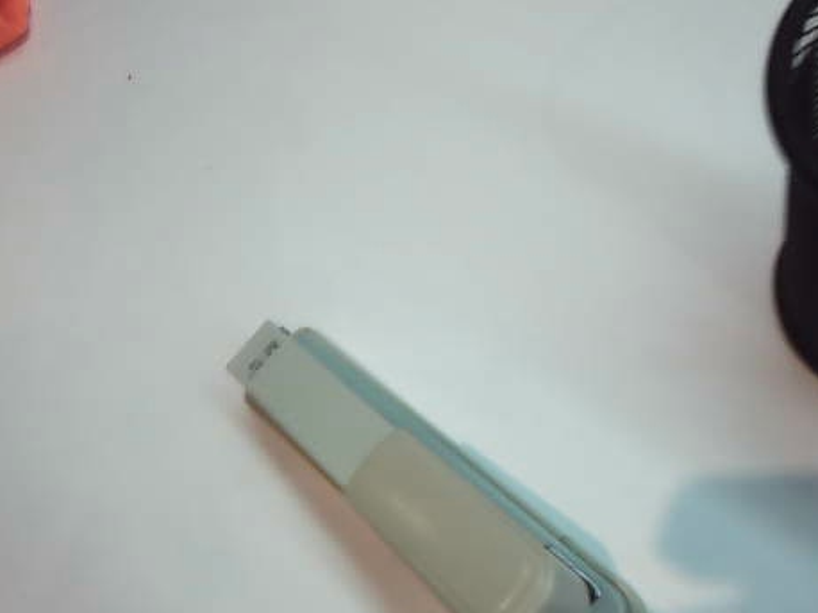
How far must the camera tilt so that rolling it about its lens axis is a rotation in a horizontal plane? 34 deg
